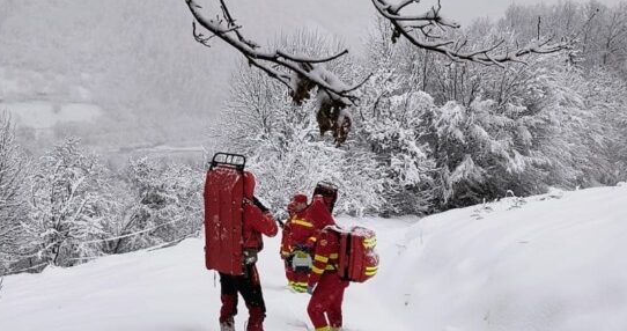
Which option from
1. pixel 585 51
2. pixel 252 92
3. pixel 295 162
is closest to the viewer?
pixel 295 162

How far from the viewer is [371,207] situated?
21283 millimetres

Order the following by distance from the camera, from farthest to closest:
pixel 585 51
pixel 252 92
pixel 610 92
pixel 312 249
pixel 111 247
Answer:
pixel 585 51
pixel 610 92
pixel 111 247
pixel 252 92
pixel 312 249

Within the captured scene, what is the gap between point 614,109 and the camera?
122 ft

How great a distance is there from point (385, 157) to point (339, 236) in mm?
17770

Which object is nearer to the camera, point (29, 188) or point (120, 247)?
point (29, 188)

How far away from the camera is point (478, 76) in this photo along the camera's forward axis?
23649mm

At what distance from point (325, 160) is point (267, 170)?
2188 millimetres

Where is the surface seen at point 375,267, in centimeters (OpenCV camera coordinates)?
(60, 101, 473)

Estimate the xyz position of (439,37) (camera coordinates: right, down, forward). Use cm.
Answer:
(59, -61, 239)

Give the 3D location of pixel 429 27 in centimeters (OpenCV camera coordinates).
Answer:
(60, -72, 263)

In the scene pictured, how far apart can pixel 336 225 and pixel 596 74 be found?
4723 cm

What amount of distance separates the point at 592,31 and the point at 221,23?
64.3 metres

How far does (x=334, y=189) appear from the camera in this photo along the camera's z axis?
4942 mm

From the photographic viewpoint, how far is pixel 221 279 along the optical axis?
4.24 metres

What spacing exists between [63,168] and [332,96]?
23821 millimetres

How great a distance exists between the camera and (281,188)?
56.5ft

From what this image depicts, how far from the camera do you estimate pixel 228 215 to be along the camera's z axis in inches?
156

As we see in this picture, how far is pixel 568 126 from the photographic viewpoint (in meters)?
24.7

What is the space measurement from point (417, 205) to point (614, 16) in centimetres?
4914

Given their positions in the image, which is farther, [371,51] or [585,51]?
[585,51]

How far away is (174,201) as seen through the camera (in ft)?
109

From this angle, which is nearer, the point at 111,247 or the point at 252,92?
the point at 252,92
